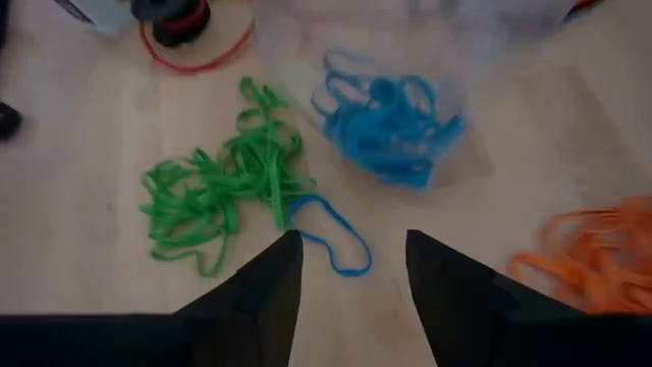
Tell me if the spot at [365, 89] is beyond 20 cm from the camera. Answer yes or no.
Yes.
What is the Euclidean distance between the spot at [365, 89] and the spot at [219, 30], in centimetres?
17.2
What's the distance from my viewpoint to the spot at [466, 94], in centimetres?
25.6
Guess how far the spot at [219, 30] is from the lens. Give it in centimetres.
33.4
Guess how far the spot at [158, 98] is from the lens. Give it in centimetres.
32.1
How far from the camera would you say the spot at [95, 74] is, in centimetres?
35.2
